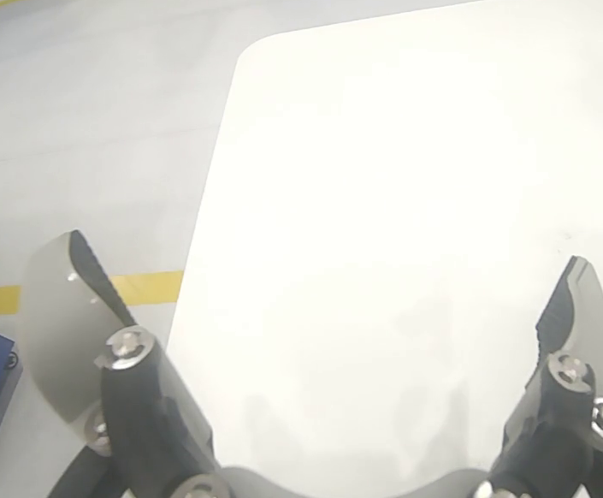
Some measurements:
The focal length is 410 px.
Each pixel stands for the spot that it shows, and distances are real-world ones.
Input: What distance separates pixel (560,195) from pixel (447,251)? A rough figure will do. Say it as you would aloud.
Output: four inches
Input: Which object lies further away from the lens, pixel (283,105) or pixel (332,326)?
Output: pixel (283,105)
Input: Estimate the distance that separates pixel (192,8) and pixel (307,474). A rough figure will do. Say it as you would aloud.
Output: ninety-nine inches
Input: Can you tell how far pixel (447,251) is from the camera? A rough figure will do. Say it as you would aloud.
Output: twelve inches
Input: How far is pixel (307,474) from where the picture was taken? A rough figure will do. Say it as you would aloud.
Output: nine inches
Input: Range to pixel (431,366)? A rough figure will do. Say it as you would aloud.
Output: ten inches
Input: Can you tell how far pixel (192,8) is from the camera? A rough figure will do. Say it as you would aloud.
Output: eighty-eight inches
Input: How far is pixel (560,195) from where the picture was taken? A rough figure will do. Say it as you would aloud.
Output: twelve inches
